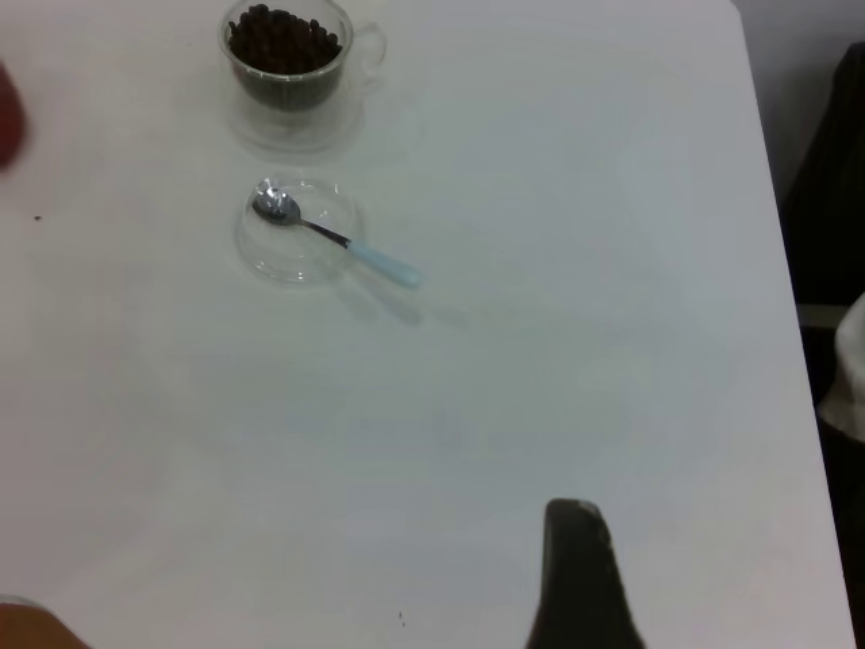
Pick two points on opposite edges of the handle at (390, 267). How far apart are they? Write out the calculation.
Physical size ~ 5.6 cm
Endpoints: (348, 246), (420, 282)
Size in pixels = sqrt((420 - 348)**2 + (282 - 246)**2) = 80 px
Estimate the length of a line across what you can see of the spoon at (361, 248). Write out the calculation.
Physical size ~ 12.9 cm
Endpoints: (257, 196), (422, 279)
Size in pixels = sqrt((422 - 257)**2 + (279 - 196)**2) = 185 px
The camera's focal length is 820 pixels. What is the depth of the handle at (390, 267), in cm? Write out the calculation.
Depth = focal length * physical size / size in pixels = 820 * 5.6 / 80 = 57.4 cm
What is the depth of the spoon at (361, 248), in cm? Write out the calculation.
Depth = focal length * physical size / size in pixels = 820 * 12.9 / 185 = 57.2 cm
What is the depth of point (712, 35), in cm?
69.9
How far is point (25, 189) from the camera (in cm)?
55.5
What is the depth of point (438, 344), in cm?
52.7
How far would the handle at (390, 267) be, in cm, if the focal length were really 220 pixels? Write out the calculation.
Depth = focal length * physical size / size in pixels = 220 * 5.6 / 80 = 15.4 cm
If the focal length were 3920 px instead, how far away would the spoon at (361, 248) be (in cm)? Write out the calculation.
Depth = focal length * physical size / size in pixels = 3920 * 12.9 / 185 = 273.3 cm
